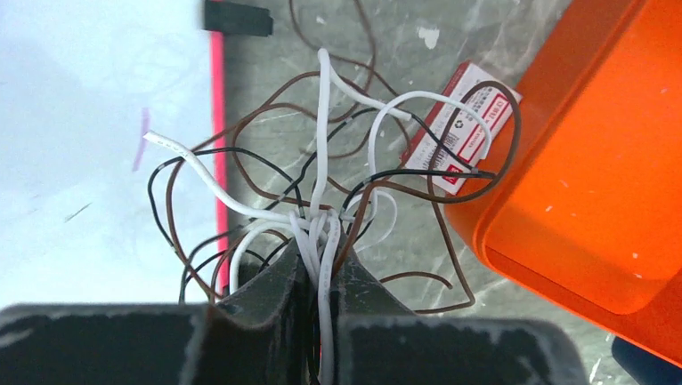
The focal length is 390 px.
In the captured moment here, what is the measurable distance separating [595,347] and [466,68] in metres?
0.243

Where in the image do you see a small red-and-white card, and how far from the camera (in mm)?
(465, 126), 221 mm

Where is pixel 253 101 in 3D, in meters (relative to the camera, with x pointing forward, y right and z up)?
(0.227, -0.052, 0.054)

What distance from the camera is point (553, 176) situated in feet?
0.813

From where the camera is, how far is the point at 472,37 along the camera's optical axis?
22.2 centimetres

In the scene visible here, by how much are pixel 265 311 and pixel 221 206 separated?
153mm

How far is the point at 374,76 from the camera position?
226 millimetres

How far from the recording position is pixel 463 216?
0.218 m

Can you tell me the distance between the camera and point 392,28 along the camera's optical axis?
218mm

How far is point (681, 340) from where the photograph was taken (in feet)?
0.814

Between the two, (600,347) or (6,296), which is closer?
(6,296)

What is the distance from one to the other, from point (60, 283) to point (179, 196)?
6.4cm

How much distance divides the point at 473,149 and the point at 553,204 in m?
0.077

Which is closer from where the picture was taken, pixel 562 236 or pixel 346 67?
pixel 346 67

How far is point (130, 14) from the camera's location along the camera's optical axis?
15.6cm

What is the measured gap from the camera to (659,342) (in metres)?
0.246

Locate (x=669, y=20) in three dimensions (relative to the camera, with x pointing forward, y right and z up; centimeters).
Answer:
(22.0, 19.1, 10.0)

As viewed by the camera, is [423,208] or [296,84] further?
[423,208]

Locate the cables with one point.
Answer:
(321,134)
